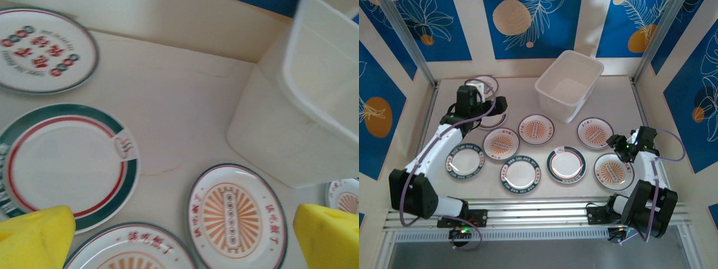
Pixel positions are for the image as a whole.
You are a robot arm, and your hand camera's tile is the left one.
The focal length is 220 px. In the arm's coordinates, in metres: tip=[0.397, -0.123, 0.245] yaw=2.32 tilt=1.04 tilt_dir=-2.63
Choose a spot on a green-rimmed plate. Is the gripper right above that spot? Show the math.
Green-rimmed plate: pixel (68, 165)
Where the gripper would land: (117, 248)
Gap right in the picture ≈ -0.079 m
Gap up in the picture ≈ 0.099 m
Picture right, in the arm's axes = (cos(yaw), sin(yaw)) = (cos(2.32), sin(2.32)) = (-0.681, 0.732)
Picture up, in the arm's axes = (-sin(yaw), cos(yaw)) = (-0.732, -0.681)
Move = gap right × picture right + gap up × picture up = -0.079 × (-0.681, 0.732) + 0.099 × (-0.732, -0.681) = (-0.019, -0.125) m
Goal = tip + move = (0.397, -0.123) + (-0.019, -0.125) = (0.378, -0.248) m
Length of the move = √((-0.019)² + (-0.125)²) = 0.126 m
Lined up (within 0.02 m)? 0.126 ≥ 0.02, so no
